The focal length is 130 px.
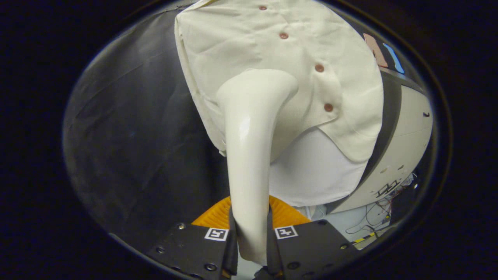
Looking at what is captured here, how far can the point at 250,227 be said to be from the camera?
8.4 cm

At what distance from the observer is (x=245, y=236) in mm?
83

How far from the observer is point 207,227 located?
0.217 ft

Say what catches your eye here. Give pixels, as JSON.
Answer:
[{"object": "plain white panel", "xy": [315, 171]}, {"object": "shirt", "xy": [272, 58]}]

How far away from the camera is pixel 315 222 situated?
0.214ft

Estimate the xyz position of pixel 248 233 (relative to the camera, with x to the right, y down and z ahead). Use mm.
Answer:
(-2, 86, 83)

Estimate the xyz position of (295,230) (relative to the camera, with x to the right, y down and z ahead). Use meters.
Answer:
(0.029, 0.063, 0.060)

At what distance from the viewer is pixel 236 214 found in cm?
8.9

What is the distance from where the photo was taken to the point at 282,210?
0.098 m

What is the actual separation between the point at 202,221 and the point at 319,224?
8.8cm

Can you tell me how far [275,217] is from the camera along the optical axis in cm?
8.6

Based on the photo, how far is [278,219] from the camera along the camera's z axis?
83mm
